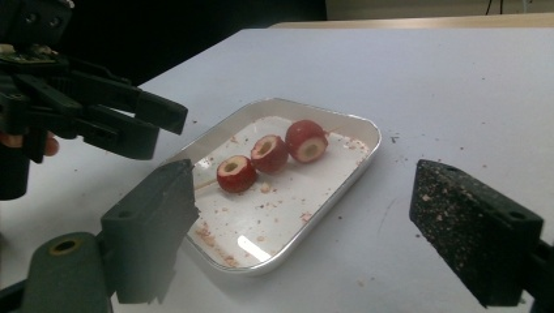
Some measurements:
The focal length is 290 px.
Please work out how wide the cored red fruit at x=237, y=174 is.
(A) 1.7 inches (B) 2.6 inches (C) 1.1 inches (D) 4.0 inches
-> C
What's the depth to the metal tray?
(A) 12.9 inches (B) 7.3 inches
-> B
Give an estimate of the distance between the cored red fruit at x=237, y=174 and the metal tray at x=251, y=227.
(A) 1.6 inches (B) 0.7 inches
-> A
